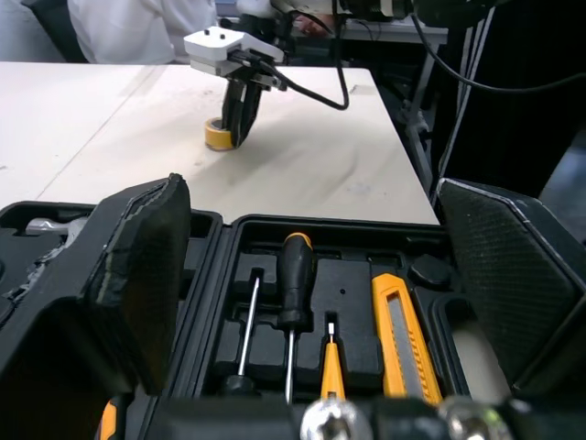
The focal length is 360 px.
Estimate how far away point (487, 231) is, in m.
0.076
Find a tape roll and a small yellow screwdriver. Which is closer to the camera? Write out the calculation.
Tape roll: at (218, 139), depth: about 42.2 cm
Small yellow screwdriver: at (332, 384), depth: about 19.3 cm
Compare the depths: 19.3 < 42.2
Answer: small yellow screwdriver
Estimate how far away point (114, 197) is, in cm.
7.2
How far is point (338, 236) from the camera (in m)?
0.280
